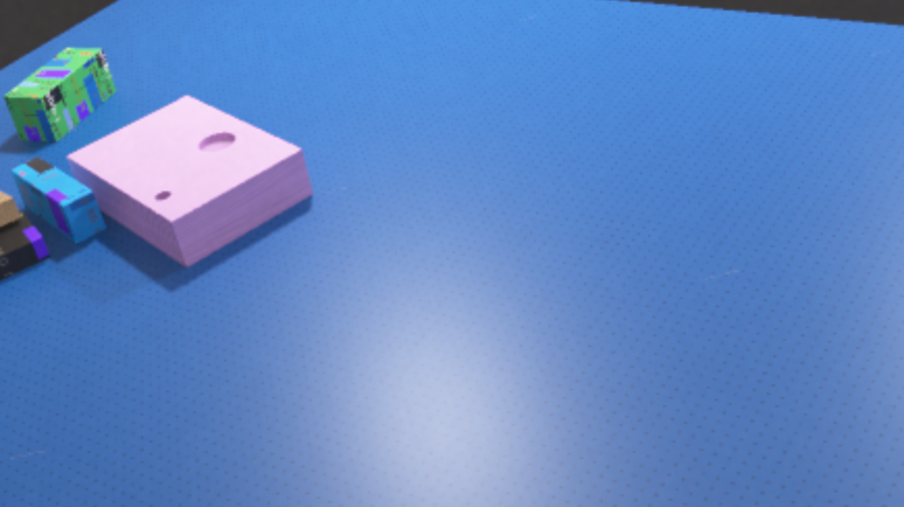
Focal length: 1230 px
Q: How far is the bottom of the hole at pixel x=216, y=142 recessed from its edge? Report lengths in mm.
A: 8
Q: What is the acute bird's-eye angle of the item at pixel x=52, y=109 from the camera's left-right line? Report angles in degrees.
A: 69
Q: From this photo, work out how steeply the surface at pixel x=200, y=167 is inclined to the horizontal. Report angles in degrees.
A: 0
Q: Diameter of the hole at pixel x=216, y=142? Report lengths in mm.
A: 35
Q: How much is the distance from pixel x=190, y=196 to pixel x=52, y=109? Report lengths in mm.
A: 309
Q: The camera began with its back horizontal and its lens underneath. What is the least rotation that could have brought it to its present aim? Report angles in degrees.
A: 56
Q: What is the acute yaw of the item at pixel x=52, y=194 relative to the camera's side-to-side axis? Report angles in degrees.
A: 47
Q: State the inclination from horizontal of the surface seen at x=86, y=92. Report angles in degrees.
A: 90
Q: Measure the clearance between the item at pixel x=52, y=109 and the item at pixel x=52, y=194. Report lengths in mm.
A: 108
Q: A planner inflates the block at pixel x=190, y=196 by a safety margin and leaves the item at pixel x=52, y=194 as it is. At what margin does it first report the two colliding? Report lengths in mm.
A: 13
